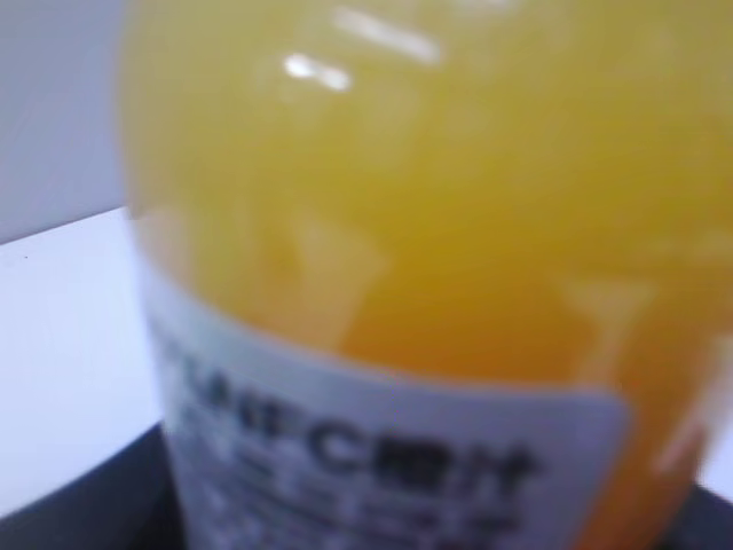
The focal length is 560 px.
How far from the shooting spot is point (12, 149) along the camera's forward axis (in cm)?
27.1

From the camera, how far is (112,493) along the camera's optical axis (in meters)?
0.07

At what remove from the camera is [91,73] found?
10.77 inches

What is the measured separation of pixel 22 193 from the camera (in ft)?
0.93

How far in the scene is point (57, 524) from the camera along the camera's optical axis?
0.07 m

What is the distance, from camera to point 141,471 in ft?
0.26

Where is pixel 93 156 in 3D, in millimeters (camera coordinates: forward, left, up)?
(292, 142, 53)

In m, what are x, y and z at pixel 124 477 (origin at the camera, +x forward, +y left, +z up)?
(0.077, 0.033, -0.029)

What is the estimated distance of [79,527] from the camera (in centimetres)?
6.4

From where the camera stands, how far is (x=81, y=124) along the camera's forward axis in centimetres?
28.2

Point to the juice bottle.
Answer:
[435, 229]
